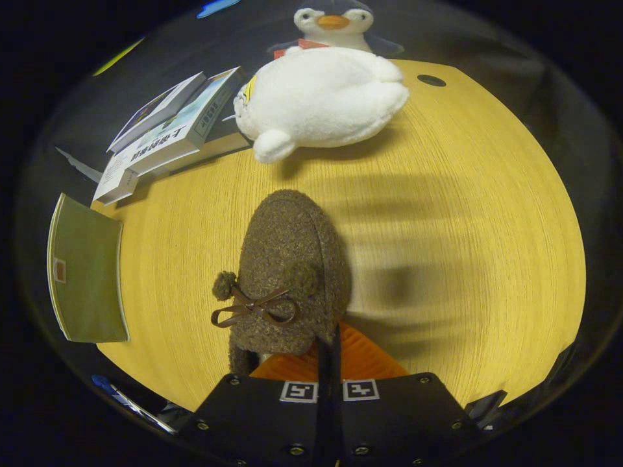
Prompt: What's the distance to the point at [224, 261] from the camera position, in millimetres? Return JSON.
Response: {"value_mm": 223}

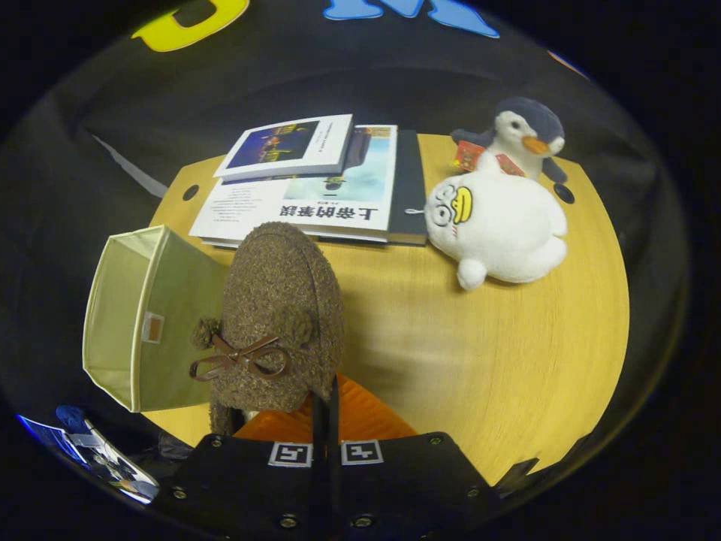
Prompt: What's the distance to the point at [539, 303] from the camera position, in millimetres? Return JSON.
Response: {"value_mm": 296}

